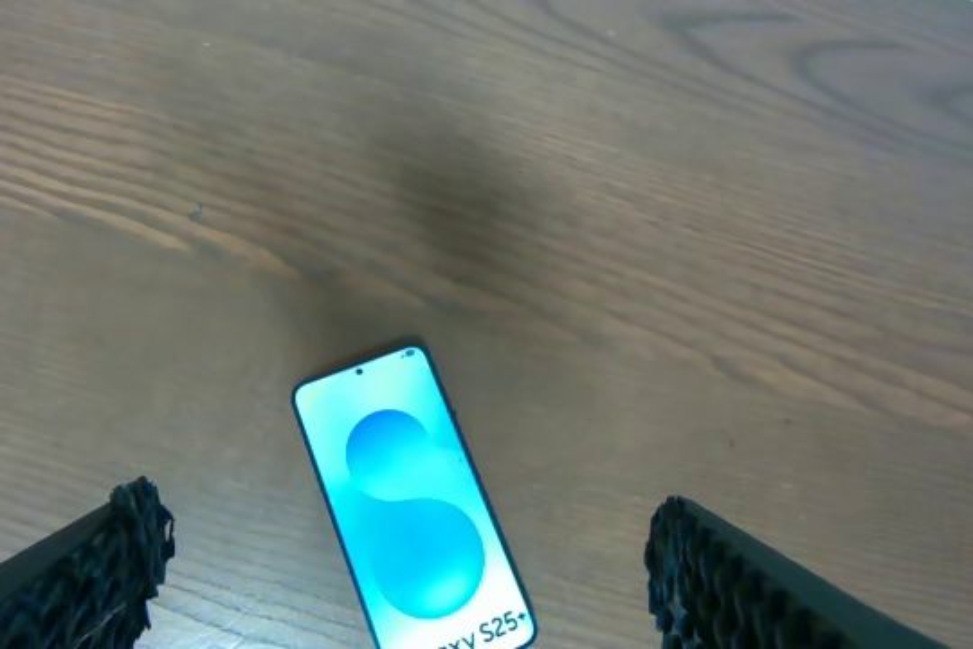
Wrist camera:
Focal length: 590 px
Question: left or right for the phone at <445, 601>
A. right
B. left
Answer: A

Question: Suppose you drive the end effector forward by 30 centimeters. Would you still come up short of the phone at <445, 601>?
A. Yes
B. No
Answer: B

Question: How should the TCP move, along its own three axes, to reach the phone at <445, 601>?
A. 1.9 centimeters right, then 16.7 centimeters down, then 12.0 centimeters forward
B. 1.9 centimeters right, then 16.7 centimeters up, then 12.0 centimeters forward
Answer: A

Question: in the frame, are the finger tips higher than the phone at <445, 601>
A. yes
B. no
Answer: A

